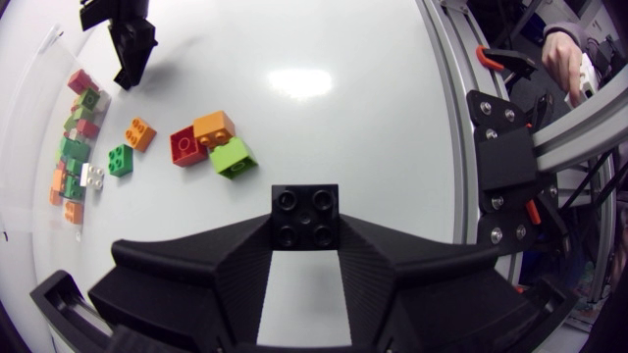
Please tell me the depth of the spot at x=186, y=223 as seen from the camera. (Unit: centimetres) 19.5 centimetres.
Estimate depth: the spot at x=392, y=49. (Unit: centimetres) 23.5 centimetres.
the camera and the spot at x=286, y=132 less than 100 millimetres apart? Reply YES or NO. NO.
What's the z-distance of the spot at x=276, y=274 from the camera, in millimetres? 179 millimetres.
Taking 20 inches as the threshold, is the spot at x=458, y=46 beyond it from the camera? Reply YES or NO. NO.
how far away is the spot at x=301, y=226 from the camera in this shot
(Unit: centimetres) 9.5 centimetres.
